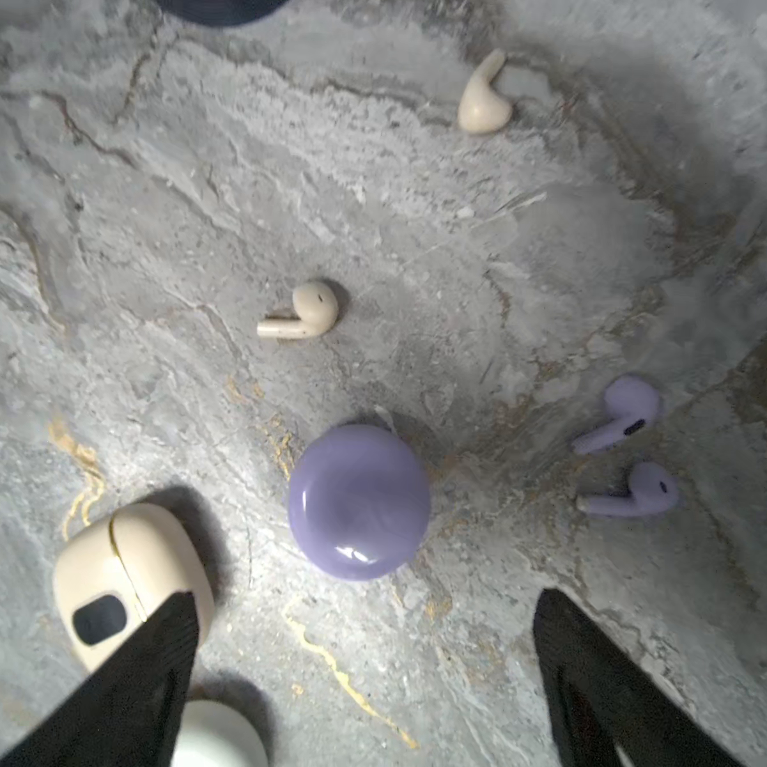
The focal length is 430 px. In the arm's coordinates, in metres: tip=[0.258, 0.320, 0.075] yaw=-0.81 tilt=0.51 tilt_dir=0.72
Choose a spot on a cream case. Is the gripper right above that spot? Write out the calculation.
Cream case: at (119, 571)
Spot straight below the gripper: (368, 542)
Offset right in the image ≈ -0.080 m
Offset up in the image ≈ -0.008 m
Image right, in the arm's axes = (cos(yaw), sin(yaw)) = (cos(-0.81), sin(-0.81)) = (0.689, -0.724)
Image up, in the arm's axes = (-sin(yaw), cos(yaw)) = (0.724, 0.689)
Move = offset right × image right + offset up × image up = -0.080 × (0.689, -0.724) + (-0.008) × (0.724, 0.689) = (-0.061, 0.052) m
Goal = tip + move = (0.258, 0.320) + (-0.061, 0.052) = (0.197, 0.372) m
Distance to move = √((-0.061)² + 0.052²) = 0.080 m
Lined up (within 0.02 m)? 0.080 ≥ 0.02, so no
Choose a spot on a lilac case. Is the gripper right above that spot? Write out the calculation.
Lilac case: at (359, 502)
Spot straight below the gripper: (368, 542)
Offset right in the image ≈ -0.003 m
Offset up in the image ≈ 0.013 m
Image right, in the arm's axes = (cos(yaw), sin(yaw)) = (cos(-0.81), sin(-0.81)) = (0.689, -0.724)
Image up, in the arm's axes = (-sin(yaw), cos(yaw)) = (0.724, 0.689)
Move = offset right × image right + offset up × image up = -0.003 × (0.689, -0.724) + 0.013 × (0.724, 0.689) = (0.007, 0.011) m
Goal = tip + move = (0.258, 0.320) + (0.007, 0.011) = (0.265, 0.331) m
Distance to move = √(0.007² + 0.011²) = 0.013 m
Lined up (within 0.02 m)? 0.013 < 0.02, so yes
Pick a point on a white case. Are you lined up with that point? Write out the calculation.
White case: at (218, 734)
Spot straight below the gripper: (368, 542)
Offset right in the image ≈ -0.050 m
Offset up in the image ≈ -0.063 m
Image right, in the arm's axes = (cos(yaw), sin(yaw)) = (cos(-0.81), sin(-0.81)) = (0.689, -0.724)
Image up, in the arm's axes = (-sin(yaw), cos(yaw)) = (0.724, 0.689)
Move = offset right × image right + offset up × image up = -0.050 × (0.689, -0.724) + (-0.063) × (0.724, 0.689) = (-0.080, -0.007) m
Goal = tip + move = (0.258, 0.320) + (-0.080, -0.007) = (0.178, 0.313) m
Distance to move = √((-0.080)² + (-0.007)²) = 0.080 m
Lined up (within 0.02 m)? 0.080 ≥ 0.02, so no
